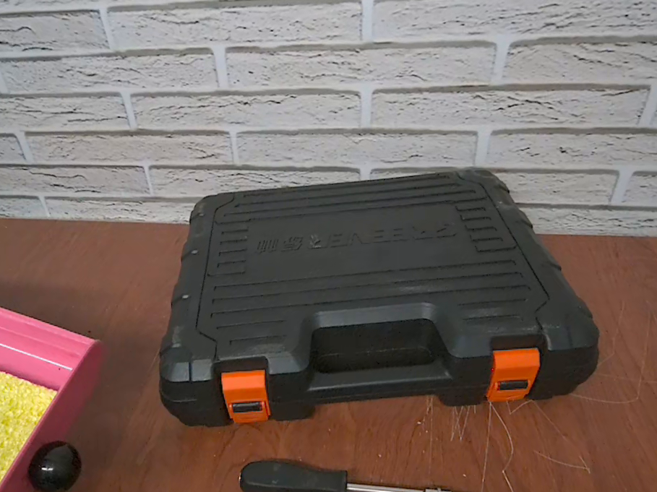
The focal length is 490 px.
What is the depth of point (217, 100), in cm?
59.6
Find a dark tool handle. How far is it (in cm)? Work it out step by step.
Position in the image: (272, 479)
Opposite edges: (240, 479), (347, 483)
Size in pixels = sqrt((347 - 240)^2 + (483 - 479)^2) = 107 px
True size: about 8.4 cm
Depth = focal length * true size / size in pixels = 490 * 8.4 / 107 = 38.5 cm
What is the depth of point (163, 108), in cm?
61.7
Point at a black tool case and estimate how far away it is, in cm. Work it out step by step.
Position in the image: (368, 290)
Opposite edges: (171, 311), (563, 279)
Size in pixels = sqrt((563 - 171)^2 + (311 - 279)^2) = 393 px
True size: about 35.1 cm
Depth = focal length * true size / size in pixels = 490 * 35.1 / 393 = 43.8 cm
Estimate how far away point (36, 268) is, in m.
0.631
